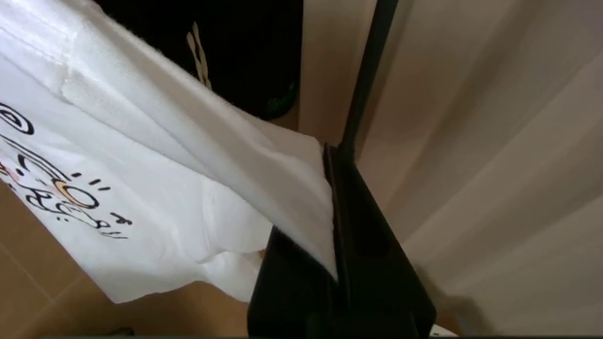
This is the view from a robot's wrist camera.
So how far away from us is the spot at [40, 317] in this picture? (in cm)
103.4 centimeters.
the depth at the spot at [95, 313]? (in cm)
105.0 centimeters.
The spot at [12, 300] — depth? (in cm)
105.4 centimeters.
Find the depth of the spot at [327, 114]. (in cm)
89.3 centimeters.
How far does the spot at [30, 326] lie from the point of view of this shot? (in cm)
101.8 centimeters.
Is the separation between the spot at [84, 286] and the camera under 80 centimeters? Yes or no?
No.
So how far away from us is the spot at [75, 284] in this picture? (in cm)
109.4 centimeters.
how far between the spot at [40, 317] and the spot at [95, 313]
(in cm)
18.2 centimeters.
